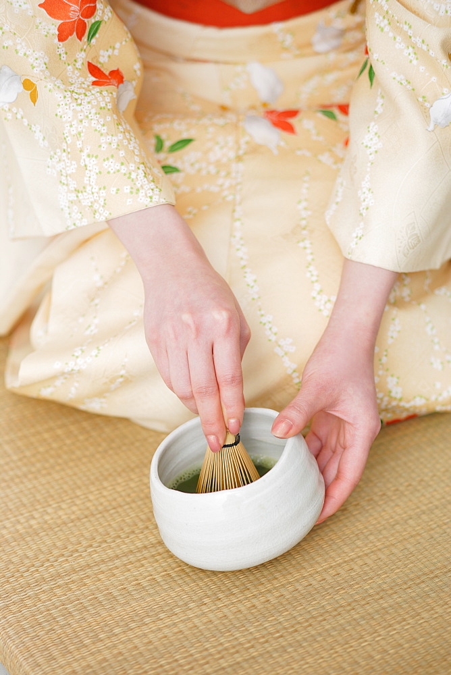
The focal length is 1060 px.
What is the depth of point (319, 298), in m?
0.902
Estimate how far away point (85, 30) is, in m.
0.883
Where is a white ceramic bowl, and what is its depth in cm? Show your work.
Location: (238, 507)
Opposite edges: (154, 513), (323, 483)
Apparent size = sqrt((323 - 154)^2 + (513 - 483)^2) = 172 px
True size ≈ 12.2 cm
Depth = focal length * true size / apparent size = 1060 * 12.2 / 172 = 75.2 cm
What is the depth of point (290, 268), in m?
0.912
